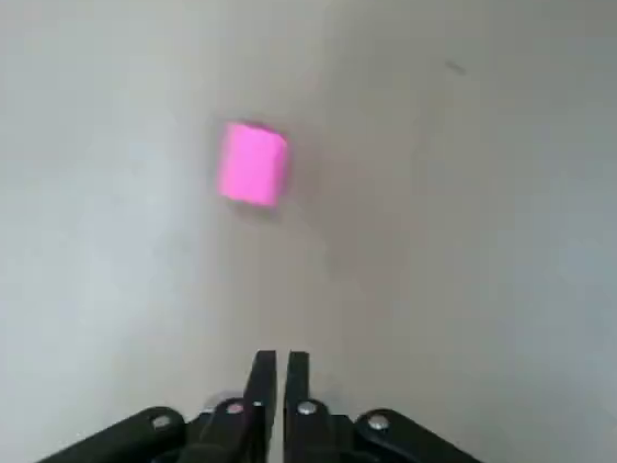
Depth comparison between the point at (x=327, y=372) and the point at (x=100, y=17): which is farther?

The point at (x=327, y=372).

